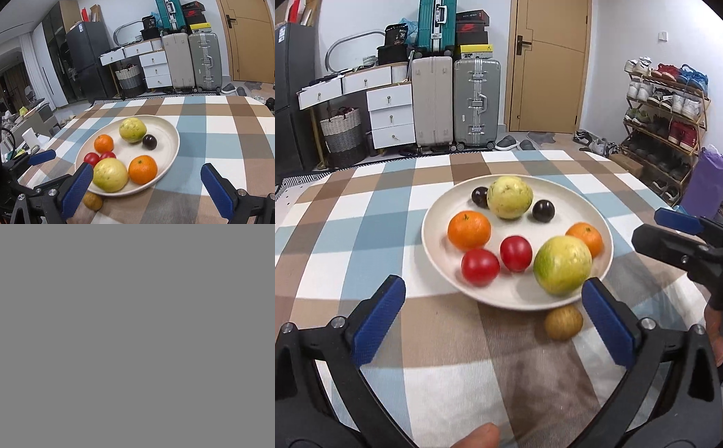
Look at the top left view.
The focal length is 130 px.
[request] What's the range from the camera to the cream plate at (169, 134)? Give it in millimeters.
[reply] approximately 239 mm
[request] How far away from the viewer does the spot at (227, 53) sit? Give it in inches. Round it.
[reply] approximately 66 in
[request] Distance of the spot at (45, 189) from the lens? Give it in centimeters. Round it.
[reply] approximately 10 cm
